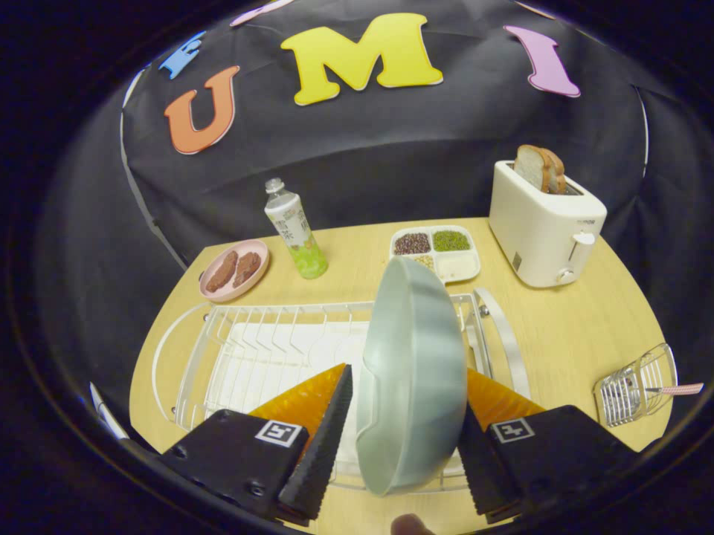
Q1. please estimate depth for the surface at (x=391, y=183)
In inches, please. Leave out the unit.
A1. 21.3

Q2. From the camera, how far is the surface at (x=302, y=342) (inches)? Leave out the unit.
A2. 13.7

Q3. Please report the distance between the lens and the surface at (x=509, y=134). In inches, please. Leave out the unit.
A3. 14.9

